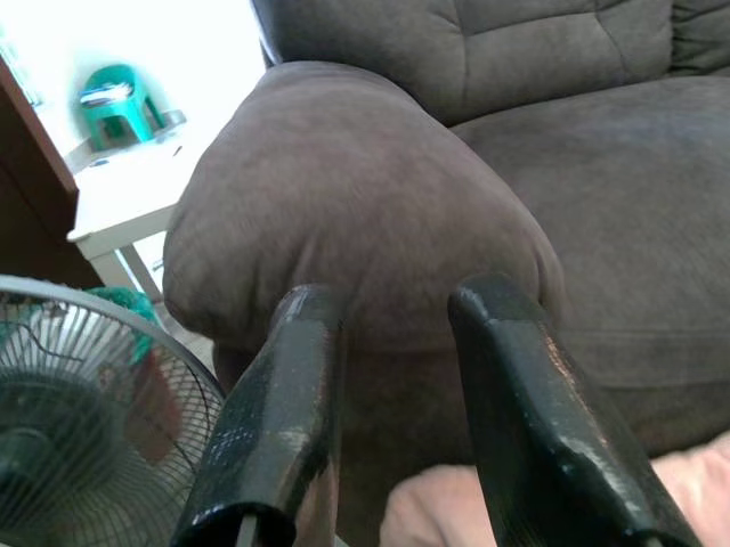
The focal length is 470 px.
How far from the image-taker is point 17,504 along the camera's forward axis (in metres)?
0.313

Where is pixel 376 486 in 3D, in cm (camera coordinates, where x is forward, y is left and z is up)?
(41.1, -1.0, -19.4)

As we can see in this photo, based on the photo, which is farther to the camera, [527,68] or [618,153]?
[527,68]

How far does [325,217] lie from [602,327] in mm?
234

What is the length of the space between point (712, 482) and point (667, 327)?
12.5 cm

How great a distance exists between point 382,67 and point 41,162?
79.1 cm

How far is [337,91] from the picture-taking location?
1.438 feet

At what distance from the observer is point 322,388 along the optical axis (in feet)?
0.204

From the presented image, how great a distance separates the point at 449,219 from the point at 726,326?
0.821 feet

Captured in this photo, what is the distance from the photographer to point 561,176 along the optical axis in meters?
0.470

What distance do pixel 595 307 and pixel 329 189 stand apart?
0.230 meters

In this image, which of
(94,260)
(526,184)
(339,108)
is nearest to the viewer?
(339,108)

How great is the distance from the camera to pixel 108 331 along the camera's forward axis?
333mm

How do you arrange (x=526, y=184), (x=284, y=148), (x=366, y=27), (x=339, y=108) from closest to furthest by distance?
(x=284, y=148) → (x=339, y=108) → (x=526, y=184) → (x=366, y=27)

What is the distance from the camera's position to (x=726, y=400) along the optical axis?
0.367 m

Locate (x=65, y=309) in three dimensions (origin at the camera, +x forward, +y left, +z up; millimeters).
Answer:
(318, 207, -28)

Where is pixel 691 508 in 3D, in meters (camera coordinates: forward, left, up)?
(0.342, -0.244, -0.179)

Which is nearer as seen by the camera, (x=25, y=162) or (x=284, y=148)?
(x=284, y=148)

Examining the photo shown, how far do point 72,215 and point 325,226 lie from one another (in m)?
1.044

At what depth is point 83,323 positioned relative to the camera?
12.94 inches

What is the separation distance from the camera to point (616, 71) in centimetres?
75.1

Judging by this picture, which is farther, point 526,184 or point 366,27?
point 366,27

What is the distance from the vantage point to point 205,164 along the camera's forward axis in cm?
33.1
